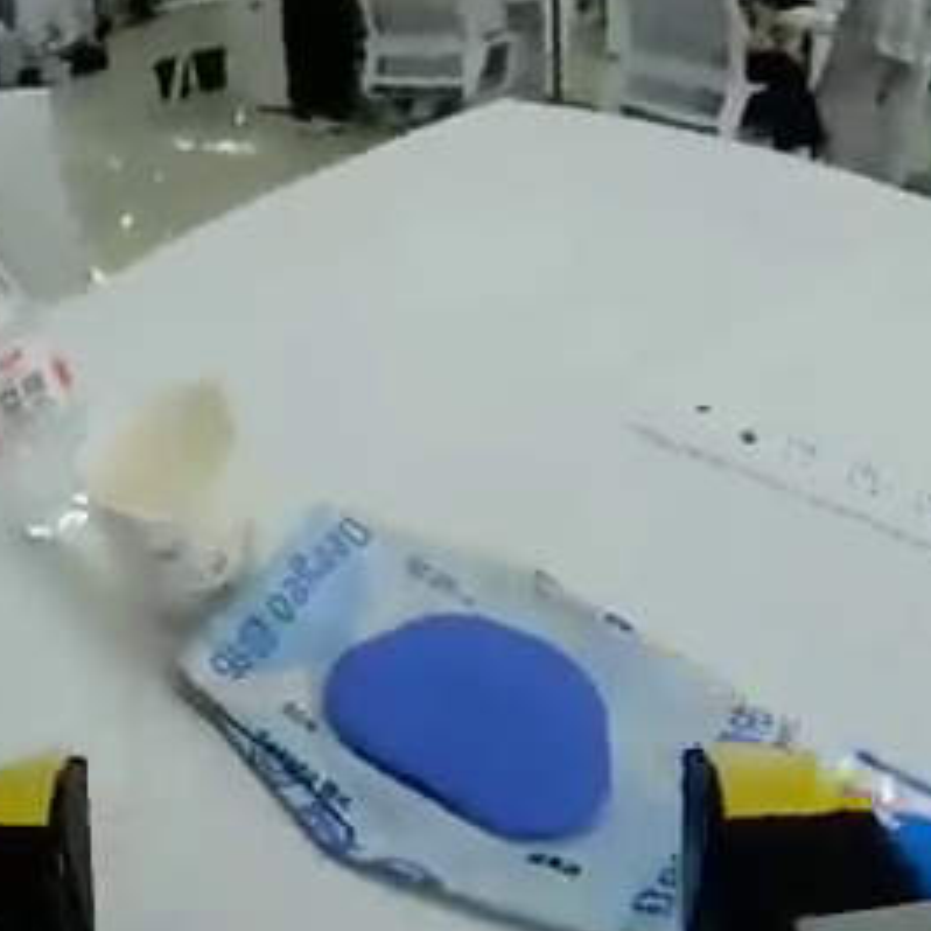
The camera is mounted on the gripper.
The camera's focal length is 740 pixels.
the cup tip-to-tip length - 3.3 inches
